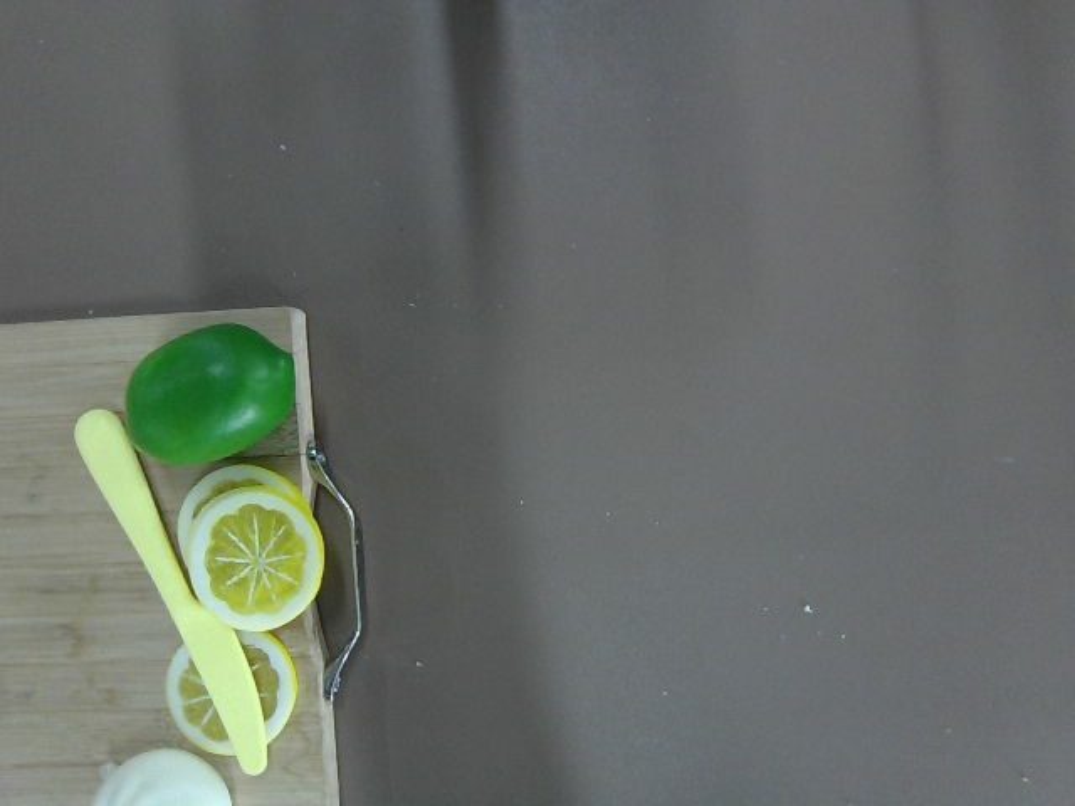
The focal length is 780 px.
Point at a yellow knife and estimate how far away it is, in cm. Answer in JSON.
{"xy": [103, 440], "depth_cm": 33.5}
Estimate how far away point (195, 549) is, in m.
0.327
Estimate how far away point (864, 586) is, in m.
0.343
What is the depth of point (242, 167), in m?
0.351
